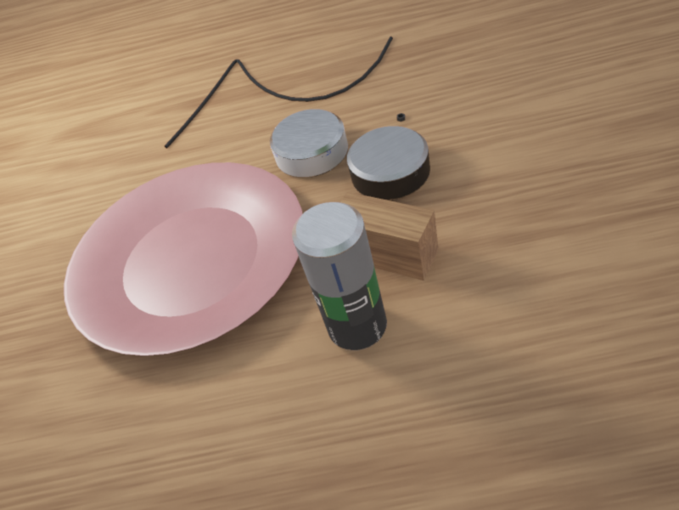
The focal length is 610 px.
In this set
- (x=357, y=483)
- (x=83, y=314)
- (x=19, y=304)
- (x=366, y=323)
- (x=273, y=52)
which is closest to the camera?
(x=357, y=483)

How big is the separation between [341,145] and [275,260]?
162mm

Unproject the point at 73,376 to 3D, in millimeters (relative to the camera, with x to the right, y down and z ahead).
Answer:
(-247, 112, 561)

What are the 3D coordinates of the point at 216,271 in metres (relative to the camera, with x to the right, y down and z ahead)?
(-0.123, 0.017, 0.605)

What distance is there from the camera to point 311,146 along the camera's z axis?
654mm

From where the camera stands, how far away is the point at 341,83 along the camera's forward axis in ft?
2.560

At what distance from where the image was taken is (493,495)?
42.3cm

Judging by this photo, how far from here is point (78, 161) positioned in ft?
2.565

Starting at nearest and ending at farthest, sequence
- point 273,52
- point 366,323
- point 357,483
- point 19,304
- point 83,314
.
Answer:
point 357,483 → point 366,323 → point 83,314 → point 19,304 → point 273,52

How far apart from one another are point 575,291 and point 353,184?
25.0 cm

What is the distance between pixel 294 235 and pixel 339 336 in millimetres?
109

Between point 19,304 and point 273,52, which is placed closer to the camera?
point 19,304

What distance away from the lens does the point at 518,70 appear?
28.63 inches

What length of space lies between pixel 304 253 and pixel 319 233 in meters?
0.018

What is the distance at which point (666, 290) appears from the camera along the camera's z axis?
1.639 ft

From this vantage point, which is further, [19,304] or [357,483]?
[19,304]

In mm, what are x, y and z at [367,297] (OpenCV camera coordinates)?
(22, 33, 470)

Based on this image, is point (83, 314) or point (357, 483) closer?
point (357, 483)

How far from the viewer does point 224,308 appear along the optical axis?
0.567 meters

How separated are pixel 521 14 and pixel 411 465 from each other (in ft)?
2.043

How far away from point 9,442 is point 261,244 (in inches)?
11.24

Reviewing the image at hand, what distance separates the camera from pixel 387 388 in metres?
0.491

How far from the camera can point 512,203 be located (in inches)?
23.34
